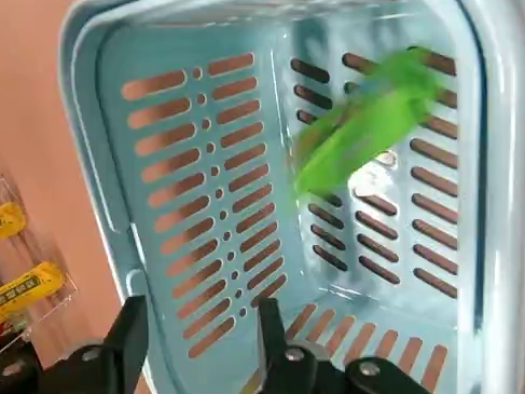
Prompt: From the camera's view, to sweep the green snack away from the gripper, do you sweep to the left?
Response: no

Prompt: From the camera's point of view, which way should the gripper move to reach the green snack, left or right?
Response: right

